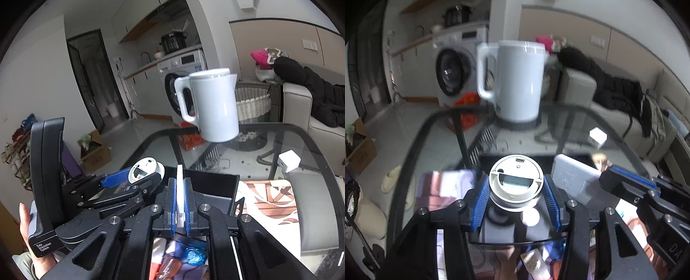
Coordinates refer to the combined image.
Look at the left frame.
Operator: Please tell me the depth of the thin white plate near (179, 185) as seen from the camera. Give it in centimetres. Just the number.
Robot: 11.4
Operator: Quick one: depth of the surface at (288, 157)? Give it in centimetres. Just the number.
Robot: 24.1
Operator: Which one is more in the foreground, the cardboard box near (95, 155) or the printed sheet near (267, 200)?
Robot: printed sheet
